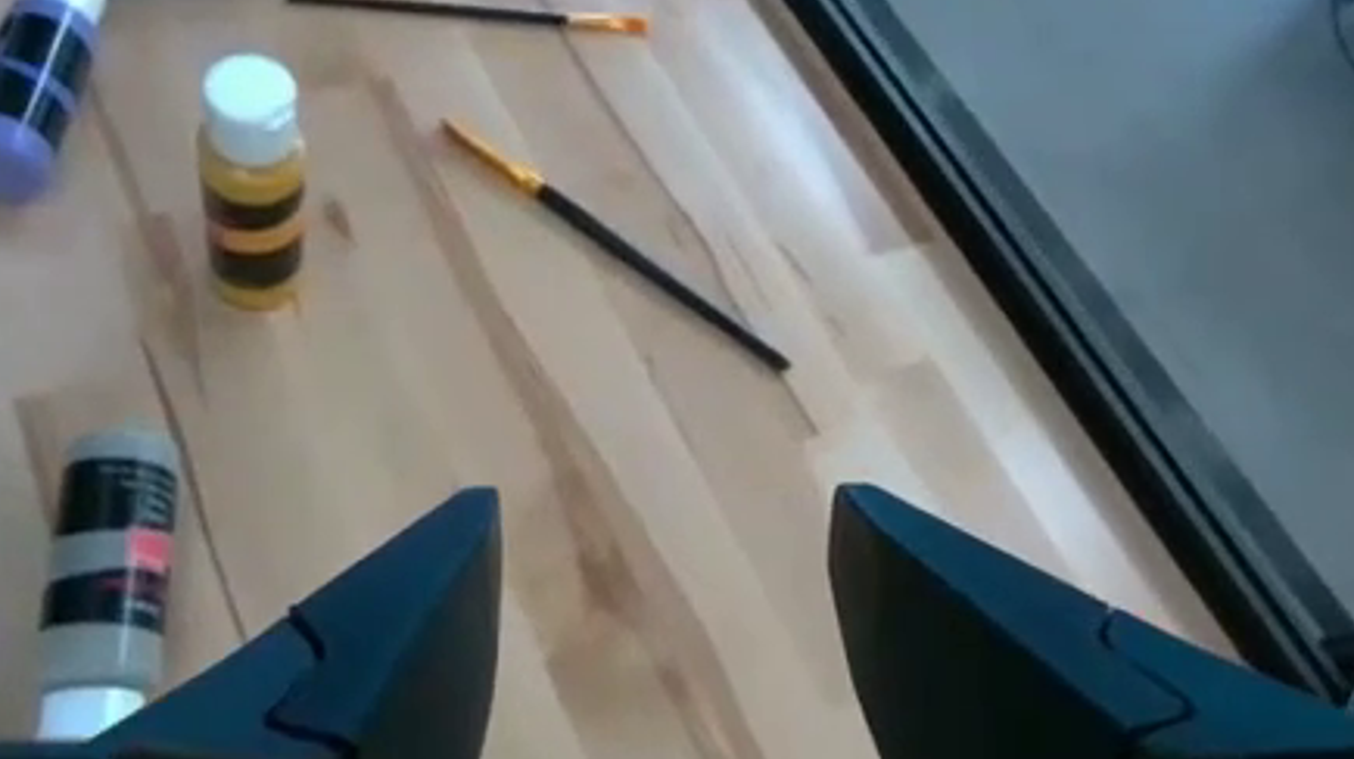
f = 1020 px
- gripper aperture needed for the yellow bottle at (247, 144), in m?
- I'd estimate 0.032 meters.
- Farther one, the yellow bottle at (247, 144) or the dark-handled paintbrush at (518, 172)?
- That's the dark-handled paintbrush.
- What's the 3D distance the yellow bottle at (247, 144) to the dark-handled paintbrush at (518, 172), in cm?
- Approximately 14.8 centimeters.
